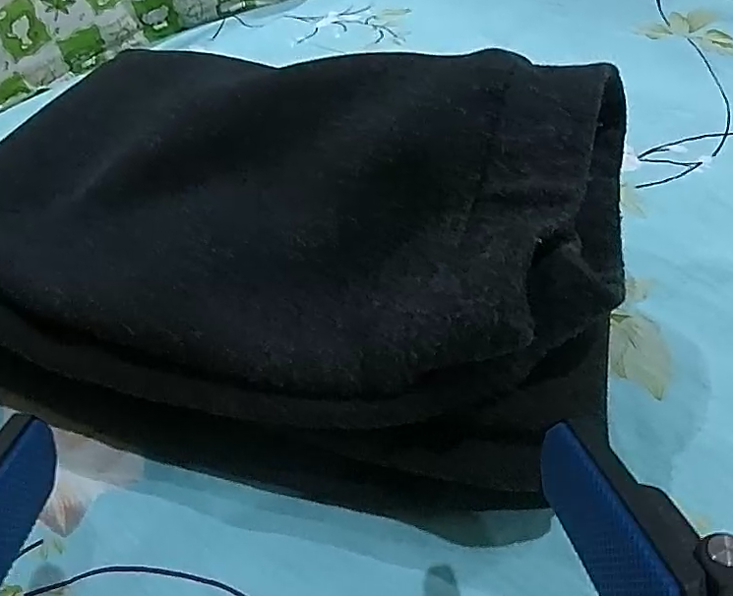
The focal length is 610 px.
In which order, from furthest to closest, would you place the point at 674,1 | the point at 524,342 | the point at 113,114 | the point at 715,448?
1. the point at 674,1
2. the point at 113,114
3. the point at 715,448
4. the point at 524,342

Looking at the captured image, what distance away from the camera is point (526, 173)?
0.529ft

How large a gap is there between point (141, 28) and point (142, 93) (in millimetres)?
253

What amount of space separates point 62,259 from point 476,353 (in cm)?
12.4

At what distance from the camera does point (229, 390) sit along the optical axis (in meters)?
0.162

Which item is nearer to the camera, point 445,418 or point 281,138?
point 445,418

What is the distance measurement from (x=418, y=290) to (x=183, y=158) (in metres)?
0.095

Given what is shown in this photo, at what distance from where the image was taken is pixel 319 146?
0.185m

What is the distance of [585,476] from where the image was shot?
102 millimetres

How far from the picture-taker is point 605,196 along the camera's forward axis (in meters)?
0.169

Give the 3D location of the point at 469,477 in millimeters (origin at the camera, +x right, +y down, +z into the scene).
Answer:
(28, 47, 155)

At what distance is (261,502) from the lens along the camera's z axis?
177 mm

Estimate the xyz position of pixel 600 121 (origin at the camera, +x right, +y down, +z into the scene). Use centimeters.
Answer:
(7.4, -5.3, 17.5)

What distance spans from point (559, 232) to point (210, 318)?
9.4cm

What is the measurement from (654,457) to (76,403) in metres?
0.194

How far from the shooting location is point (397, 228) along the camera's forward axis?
6.66 inches

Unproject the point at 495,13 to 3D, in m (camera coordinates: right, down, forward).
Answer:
(0.097, -0.201, 0.398)

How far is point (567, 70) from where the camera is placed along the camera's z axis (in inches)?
6.92

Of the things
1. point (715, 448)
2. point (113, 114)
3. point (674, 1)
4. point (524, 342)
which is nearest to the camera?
point (524, 342)

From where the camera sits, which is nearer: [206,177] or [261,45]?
[206,177]

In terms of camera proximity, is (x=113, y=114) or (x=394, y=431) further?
(x=113, y=114)

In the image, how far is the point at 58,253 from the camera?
17.3cm
